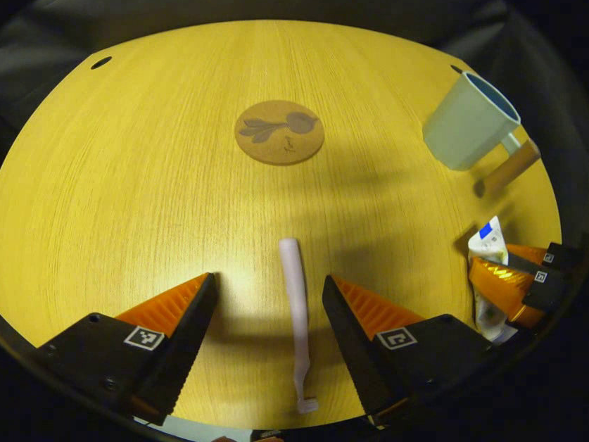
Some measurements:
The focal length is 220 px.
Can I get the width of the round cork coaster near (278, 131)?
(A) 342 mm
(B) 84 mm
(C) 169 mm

(B) 84 mm

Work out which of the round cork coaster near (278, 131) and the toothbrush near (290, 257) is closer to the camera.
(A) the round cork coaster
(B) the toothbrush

(B) the toothbrush

